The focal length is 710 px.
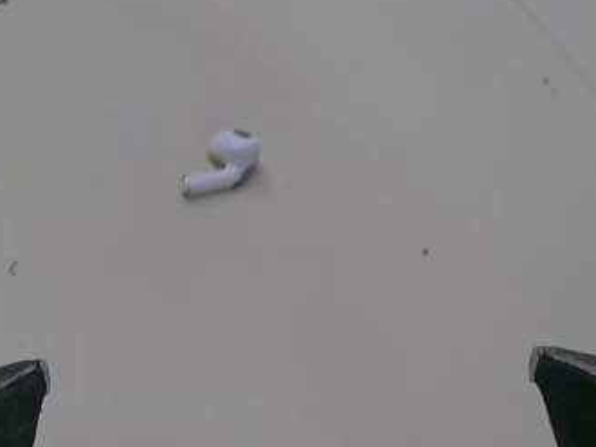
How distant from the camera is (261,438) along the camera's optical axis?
18.1 centimetres

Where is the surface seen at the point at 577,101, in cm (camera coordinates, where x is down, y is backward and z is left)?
(-5.0, -30.9, -11.6)

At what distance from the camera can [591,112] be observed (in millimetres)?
308

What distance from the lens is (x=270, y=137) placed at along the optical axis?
24.5 cm

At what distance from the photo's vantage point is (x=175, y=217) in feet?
0.710

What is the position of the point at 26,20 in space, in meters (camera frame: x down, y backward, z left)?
(-0.070, -0.242, 0.094)

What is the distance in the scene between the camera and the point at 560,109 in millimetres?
304

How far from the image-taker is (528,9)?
33.4 centimetres

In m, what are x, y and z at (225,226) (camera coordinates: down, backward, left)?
(0.001, -0.220, 0.023)

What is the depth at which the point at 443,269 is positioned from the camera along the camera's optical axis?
235mm

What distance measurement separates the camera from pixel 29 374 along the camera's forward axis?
0.305ft

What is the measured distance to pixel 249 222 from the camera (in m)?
0.223
